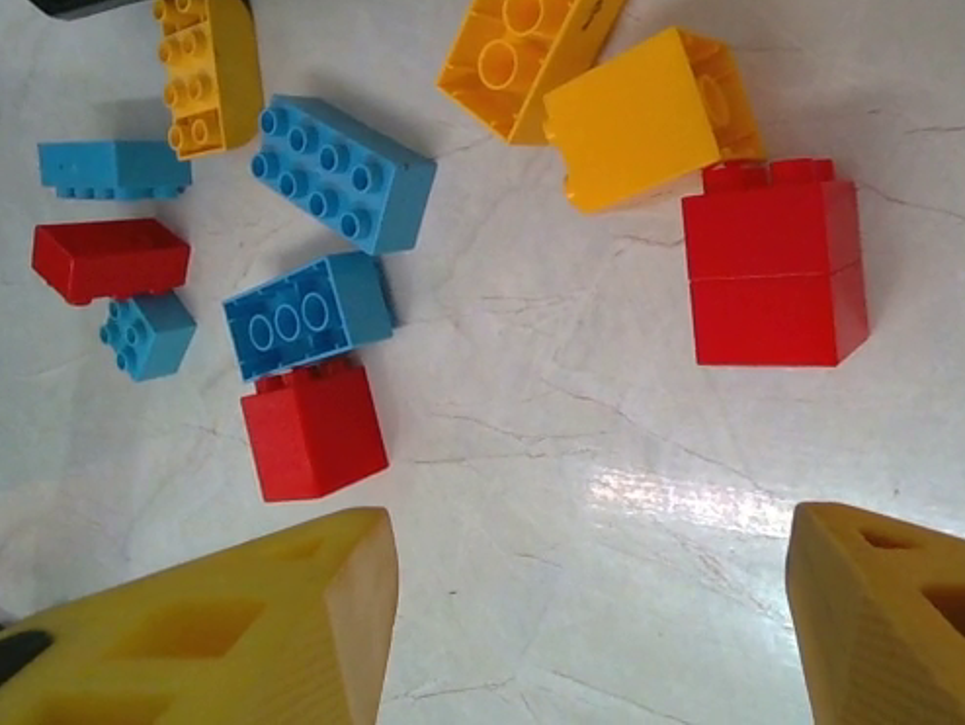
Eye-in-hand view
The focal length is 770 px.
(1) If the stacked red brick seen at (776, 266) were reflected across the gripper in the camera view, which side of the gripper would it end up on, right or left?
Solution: left
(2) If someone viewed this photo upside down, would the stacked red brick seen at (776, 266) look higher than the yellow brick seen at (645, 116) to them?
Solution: yes
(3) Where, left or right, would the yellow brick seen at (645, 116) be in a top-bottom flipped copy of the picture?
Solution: right
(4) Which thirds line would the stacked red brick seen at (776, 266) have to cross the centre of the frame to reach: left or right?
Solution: left
